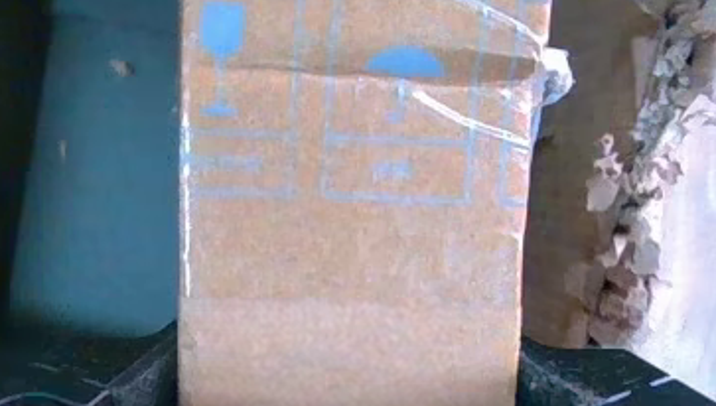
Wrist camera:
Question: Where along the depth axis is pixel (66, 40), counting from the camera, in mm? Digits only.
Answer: 412

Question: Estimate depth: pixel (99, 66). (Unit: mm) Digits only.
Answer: 415

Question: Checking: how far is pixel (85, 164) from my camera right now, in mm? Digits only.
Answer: 419

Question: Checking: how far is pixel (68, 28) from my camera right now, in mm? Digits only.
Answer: 412

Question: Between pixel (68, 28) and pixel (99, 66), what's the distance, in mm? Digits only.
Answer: 23

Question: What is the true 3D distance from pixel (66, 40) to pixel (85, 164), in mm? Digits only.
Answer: 60

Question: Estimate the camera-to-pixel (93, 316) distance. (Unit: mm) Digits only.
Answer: 425

